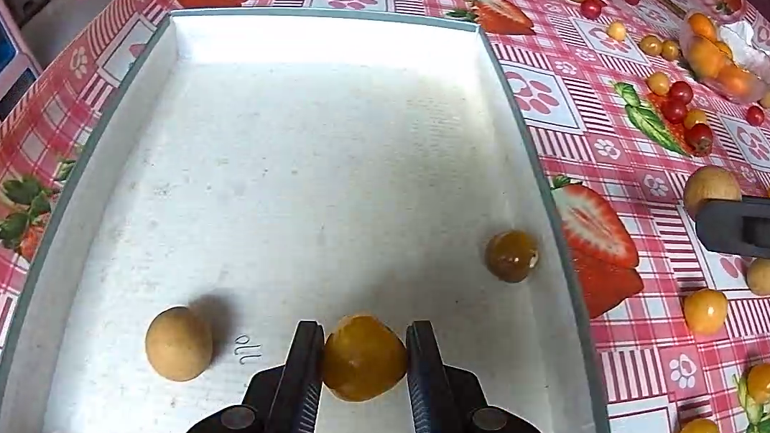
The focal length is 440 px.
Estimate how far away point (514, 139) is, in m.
0.212
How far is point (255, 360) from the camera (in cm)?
15.7
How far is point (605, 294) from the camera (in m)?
0.190
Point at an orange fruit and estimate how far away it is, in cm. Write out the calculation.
Location: (366, 359)
Opposite edges: (334, 392), (389, 328)
Span in the image = sqrt((389 - 334)^2 + (392 - 328)^2) = 84 px
True span ≈ 2.2 cm
Distance = focal length * true span / span in the image = 440 * 2.2 / 84 = 11.5 cm
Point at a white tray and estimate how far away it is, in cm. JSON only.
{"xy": [279, 168], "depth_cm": 21.7}
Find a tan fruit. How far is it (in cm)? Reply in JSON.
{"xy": [179, 340], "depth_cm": 13.6}
